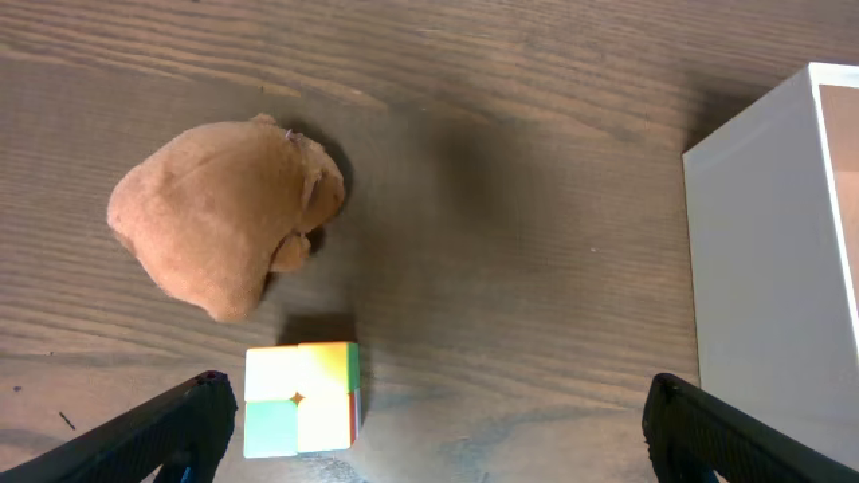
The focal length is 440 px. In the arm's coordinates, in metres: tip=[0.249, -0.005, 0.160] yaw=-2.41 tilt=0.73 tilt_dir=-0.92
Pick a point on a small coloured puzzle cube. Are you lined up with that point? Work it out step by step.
Small coloured puzzle cube: pixel (302, 391)
Going straight down, the gripper lands at: (408, 376)
Error right in the image ≈ -0.051 m
Error up in the image ≈ -0.006 m
Image right, in the arm's axes = (cos(yaw), sin(yaw)) = (cos(-2.41), sin(-2.41)) = (-0.744, -0.668)
Image up, in the arm's axes = (-sin(yaw), cos(yaw)) = (0.668, -0.744)
Move = error right × image right + error up × image up = -0.051 × (-0.744, -0.668) + (-0.006) × (0.668, -0.744) = (0.034, 0.039) m
Target = tip + move = (0.249, -0.005) + (0.034, 0.039) = (0.283, 0.034) m
Length of the move = √(0.034² + 0.039²) = 0.052 m
Lined up (within 0.02 m)? 0.052 ≥ 0.02, so no
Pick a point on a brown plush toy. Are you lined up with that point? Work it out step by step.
Brown plush toy: pixel (216, 208)
Going straight down, the gripper lands at: (408, 376)
Error right in the image ≈ -0.090 m
Error up in the image ≈ 0.072 m
Image right, in the arm's axes = (cos(yaw), sin(yaw)) = (cos(-2.41), sin(-2.41)) = (-0.744, -0.668)
Image up, in the arm's axes = (-sin(yaw), cos(yaw)) = (0.668, -0.744)
Move = error right × image right + error up × image up = -0.090 × (-0.744, -0.668) + 0.072 × (0.668, -0.744) = (0.115, 0.007) m
Target = tip + move = (0.249, -0.005) + (0.115, 0.007) = (0.364, 0.002) m
Length of the move = √(0.115² + 0.007²) = 0.115 m
Lined up (within 0.02 m)? 0.115 ≥ 0.02, so no
